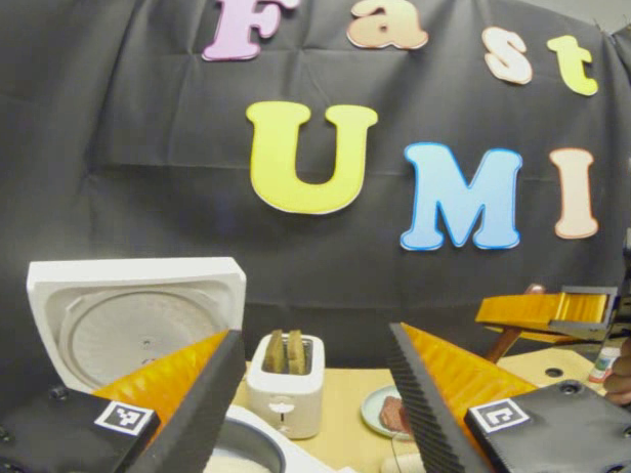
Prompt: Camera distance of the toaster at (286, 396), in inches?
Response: approximately 19.3 inches

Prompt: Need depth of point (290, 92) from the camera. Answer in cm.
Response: approximately 83.7 centimeters

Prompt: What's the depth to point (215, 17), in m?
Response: approximately 0.807 meters

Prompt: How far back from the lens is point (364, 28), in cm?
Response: approximately 81.2 centimeters

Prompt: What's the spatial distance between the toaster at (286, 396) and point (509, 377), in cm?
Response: approximately 48.2 centimeters

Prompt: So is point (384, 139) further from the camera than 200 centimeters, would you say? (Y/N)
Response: N

